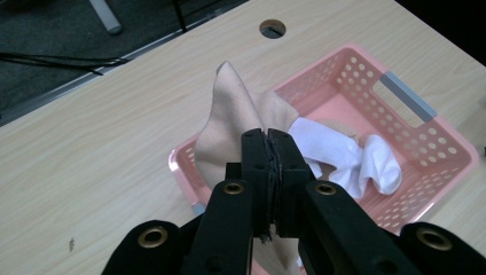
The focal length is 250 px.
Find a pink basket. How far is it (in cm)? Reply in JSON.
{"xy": [328, 91], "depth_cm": 40.1}
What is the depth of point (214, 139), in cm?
16.2
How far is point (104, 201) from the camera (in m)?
0.332
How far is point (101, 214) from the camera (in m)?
0.325
